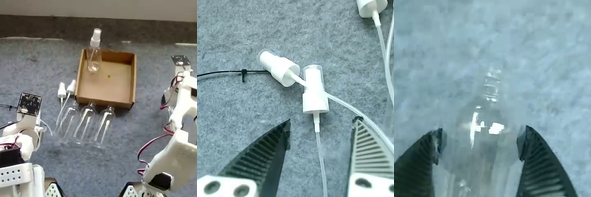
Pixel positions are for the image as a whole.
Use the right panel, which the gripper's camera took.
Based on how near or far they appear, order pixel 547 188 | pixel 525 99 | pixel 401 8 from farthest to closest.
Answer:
1. pixel 525 99
2. pixel 401 8
3. pixel 547 188

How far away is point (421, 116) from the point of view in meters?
0.13

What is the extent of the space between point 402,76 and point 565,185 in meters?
0.10

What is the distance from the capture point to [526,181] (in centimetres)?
8.8

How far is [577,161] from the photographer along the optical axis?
0.475ft

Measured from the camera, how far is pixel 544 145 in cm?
10.7

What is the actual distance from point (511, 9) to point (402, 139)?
0.10 metres

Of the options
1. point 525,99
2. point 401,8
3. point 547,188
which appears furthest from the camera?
point 525,99

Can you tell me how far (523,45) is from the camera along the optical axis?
4.60 inches

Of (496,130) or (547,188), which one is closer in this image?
(547,188)

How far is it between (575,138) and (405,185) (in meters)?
0.10

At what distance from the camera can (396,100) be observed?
12.4cm

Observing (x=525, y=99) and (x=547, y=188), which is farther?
(x=525, y=99)

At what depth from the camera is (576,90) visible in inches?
5.01

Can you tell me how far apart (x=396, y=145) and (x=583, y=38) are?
0.12m

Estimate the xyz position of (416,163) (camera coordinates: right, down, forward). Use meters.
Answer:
(-0.032, 0.027, 0.093)

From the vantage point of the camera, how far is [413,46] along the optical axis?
0.11m

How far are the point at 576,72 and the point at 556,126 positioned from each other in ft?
0.11

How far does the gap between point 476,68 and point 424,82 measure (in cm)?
3.0

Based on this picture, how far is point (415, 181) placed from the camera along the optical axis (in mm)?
84

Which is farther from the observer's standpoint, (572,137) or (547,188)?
(572,137)

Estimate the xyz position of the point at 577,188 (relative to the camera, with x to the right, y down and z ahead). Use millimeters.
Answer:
(57, 60, 152)

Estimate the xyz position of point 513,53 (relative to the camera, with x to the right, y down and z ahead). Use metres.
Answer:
(0.011, -0.024, 0.118)
